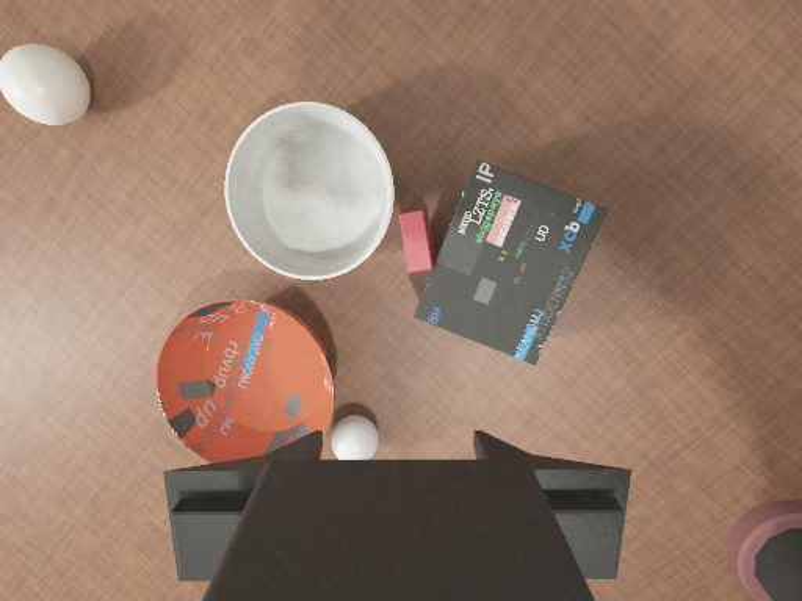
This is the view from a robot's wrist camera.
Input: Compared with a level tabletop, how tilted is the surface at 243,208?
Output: approximately 80°
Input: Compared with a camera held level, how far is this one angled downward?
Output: approximately 78°
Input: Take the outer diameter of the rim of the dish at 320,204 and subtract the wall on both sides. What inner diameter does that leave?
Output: approximately 11.9 centimeters
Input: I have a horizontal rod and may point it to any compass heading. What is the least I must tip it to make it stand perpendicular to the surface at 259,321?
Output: approximately 90°
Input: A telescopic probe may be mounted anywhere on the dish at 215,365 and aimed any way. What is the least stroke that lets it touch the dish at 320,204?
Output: approximately 2.6 centimeters
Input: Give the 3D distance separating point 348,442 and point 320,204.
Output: approximately 19.3 centimeters
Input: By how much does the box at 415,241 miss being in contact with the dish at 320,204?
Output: approximately 0.7 centimeters
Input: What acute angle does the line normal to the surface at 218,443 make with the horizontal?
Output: approximately 22°
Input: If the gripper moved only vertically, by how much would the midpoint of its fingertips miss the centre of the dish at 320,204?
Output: approximately 12.3 centimeters
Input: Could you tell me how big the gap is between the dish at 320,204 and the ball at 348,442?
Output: approximately 12.4 centimeters
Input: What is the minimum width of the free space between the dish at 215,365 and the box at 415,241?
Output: approximately 9.0 centimeters
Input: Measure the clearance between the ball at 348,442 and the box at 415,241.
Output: approximately 13.6 centimeters
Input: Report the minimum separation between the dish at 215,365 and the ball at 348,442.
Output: approximately 1.0 centimeters
